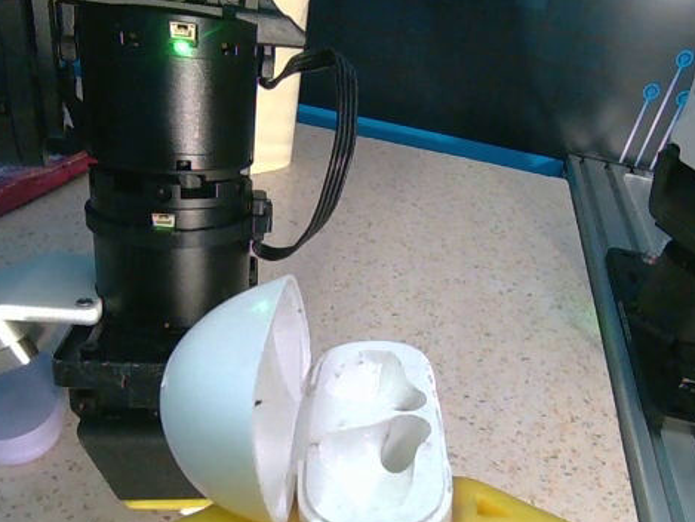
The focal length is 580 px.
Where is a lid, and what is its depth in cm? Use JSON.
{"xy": [237, 369], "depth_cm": 6.7}
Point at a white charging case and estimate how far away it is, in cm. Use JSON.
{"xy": [263, 426], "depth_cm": 6.6}
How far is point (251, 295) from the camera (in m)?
0.082
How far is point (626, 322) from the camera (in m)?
0.426
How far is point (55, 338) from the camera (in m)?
0.319
